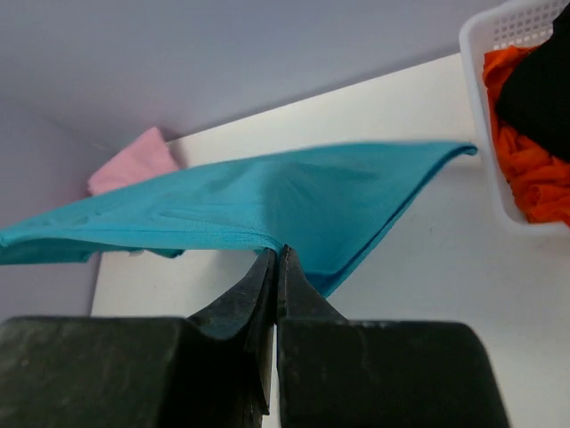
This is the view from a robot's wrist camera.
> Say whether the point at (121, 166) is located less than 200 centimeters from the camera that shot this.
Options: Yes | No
Yes
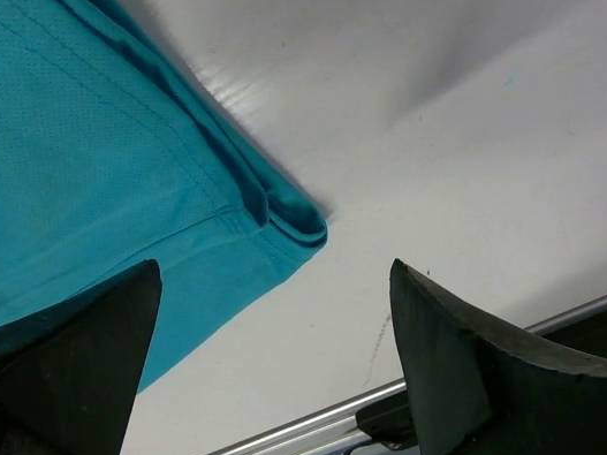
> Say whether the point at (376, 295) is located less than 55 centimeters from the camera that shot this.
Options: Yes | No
Yes
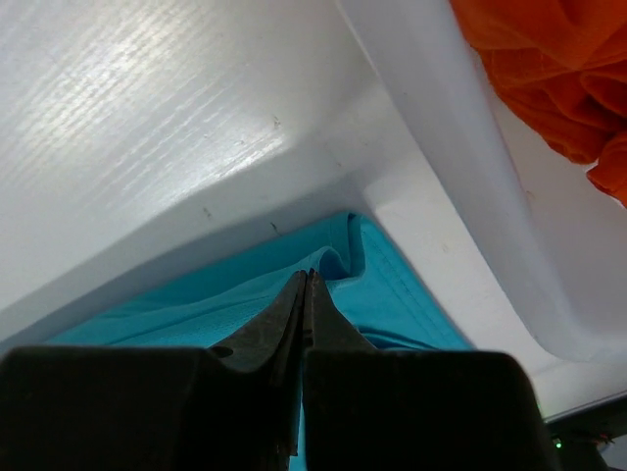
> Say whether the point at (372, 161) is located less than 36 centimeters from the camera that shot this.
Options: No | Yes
Yes
